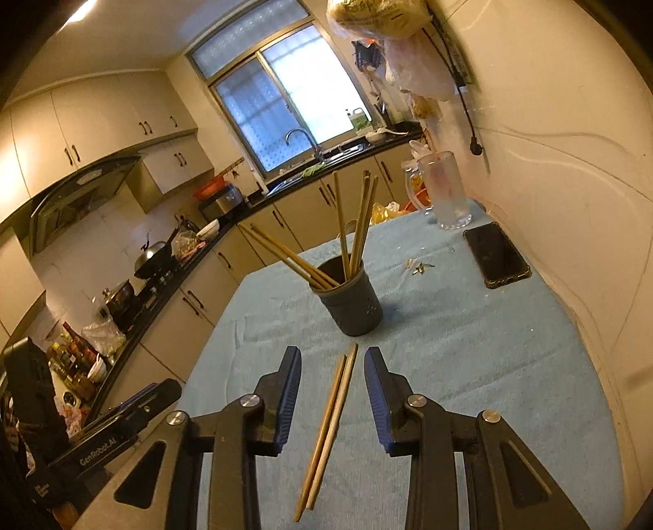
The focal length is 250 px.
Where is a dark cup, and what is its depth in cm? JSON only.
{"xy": [352, 304], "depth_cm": 33.7}
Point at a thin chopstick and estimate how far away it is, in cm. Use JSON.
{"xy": [311, 468], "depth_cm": 23.1}
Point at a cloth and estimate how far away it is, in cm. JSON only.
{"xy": [470, 346], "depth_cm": 26.6}
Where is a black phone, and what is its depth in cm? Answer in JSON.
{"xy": [502, 266], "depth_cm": 31.8}
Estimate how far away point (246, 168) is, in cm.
195.2
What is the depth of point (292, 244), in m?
1.785
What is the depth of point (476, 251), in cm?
37.0
